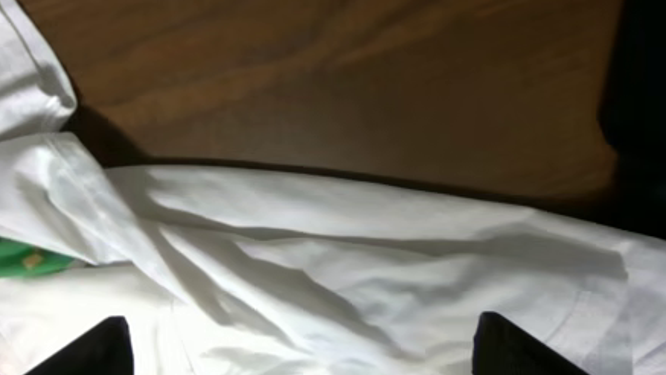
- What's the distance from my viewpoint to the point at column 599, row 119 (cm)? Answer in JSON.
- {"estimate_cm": 26.3}
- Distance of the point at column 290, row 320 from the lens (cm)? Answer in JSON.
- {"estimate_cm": 29.3}
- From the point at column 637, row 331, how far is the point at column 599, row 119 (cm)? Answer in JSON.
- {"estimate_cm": 11.7}
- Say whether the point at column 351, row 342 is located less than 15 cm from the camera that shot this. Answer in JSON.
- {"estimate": false}
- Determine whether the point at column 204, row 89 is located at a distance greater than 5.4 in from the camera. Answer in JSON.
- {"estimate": true}
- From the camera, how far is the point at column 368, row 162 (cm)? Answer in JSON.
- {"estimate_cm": 27.4}
